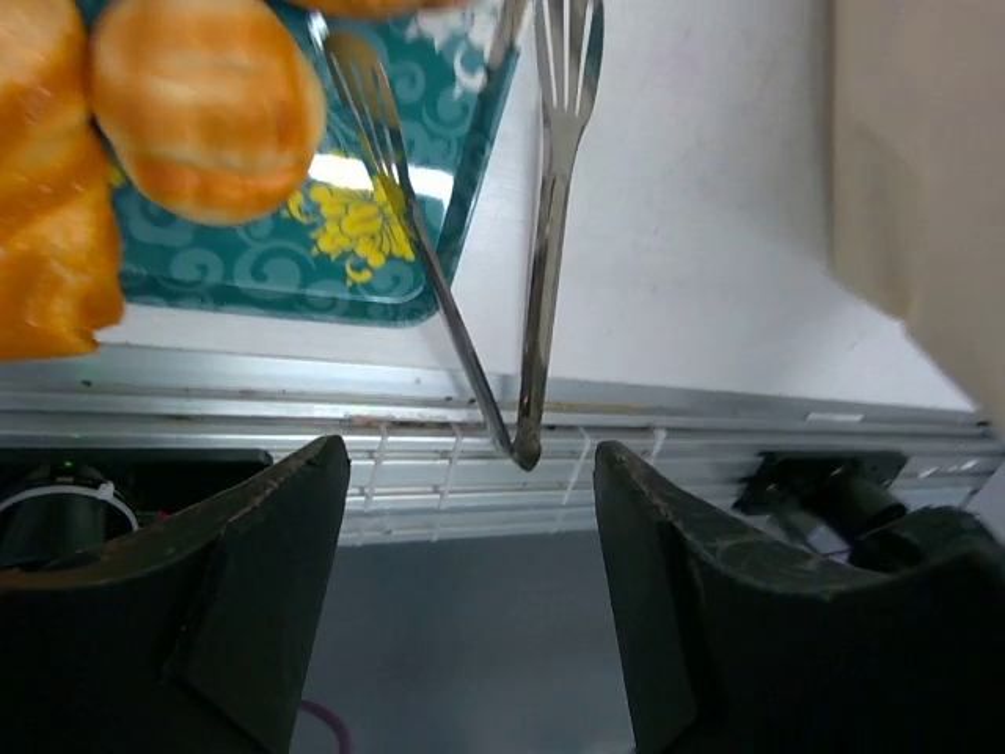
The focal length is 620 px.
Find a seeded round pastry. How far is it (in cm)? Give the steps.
Pixel: (211, 109)
Edge pixels: (95, 112), (325, 112)
Apparent span = 325 - 95 = 230 px
Actual span ≈ 7.4 cm
Distance from the camera = focal length * actual span / apparent span = 620 * 7.4 / 230 = 19.9 cm
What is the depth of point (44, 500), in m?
0.285
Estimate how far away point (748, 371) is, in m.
0.461
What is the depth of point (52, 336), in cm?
21.7
